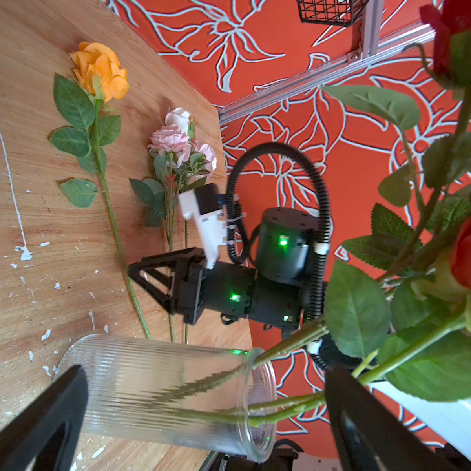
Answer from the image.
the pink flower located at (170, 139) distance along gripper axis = 38.4cm.
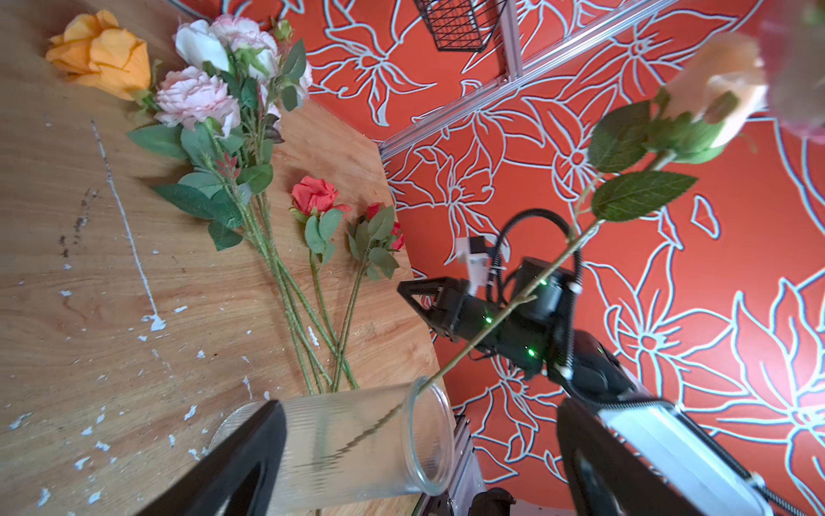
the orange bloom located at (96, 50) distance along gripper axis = 21.4cm.
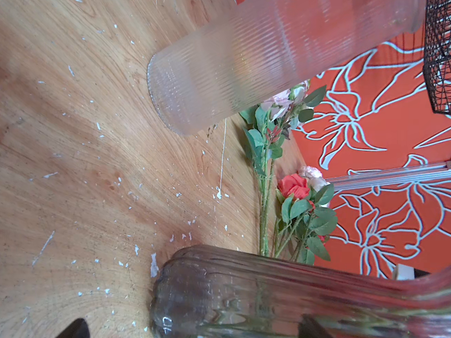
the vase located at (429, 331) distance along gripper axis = 0.8cm.
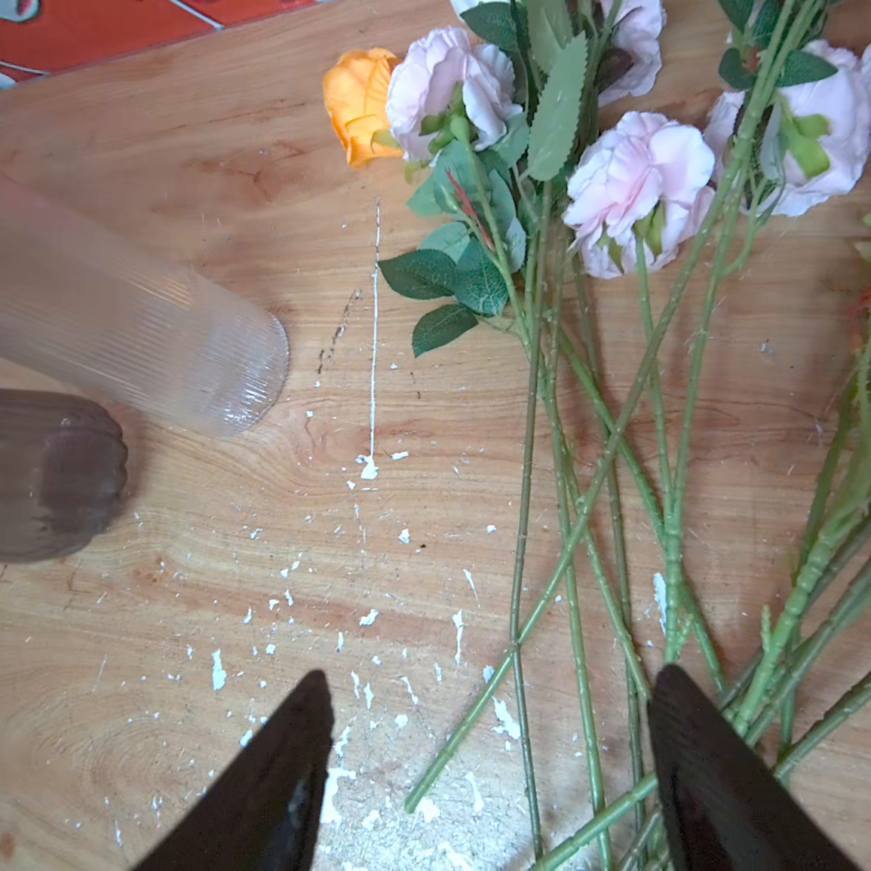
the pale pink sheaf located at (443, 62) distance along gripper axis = 25.2cm.
